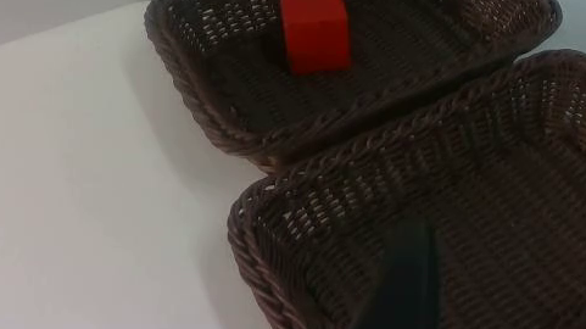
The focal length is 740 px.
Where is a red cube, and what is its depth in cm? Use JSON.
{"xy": [314, 14], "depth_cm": 57.7}
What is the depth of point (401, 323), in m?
0.085
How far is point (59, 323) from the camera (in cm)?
46.9
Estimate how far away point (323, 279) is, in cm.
47.7
